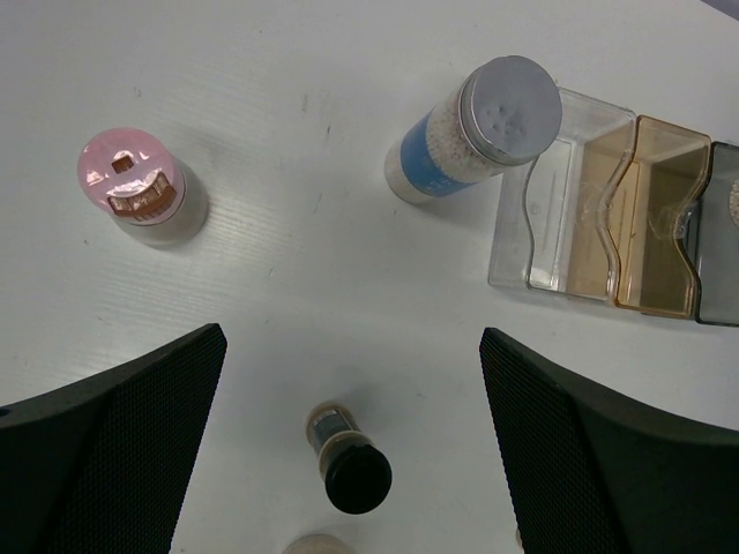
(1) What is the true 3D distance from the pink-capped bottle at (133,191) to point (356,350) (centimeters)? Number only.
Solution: 20.5
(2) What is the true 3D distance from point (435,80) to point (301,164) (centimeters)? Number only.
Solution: 13.9
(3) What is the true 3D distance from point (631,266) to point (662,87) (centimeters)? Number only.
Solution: 18.4
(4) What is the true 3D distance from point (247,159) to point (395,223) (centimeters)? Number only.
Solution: 12.7
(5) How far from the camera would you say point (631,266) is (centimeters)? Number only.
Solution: 43.8
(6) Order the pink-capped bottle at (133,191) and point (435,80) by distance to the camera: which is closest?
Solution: pink-capped bottle at (133,191)
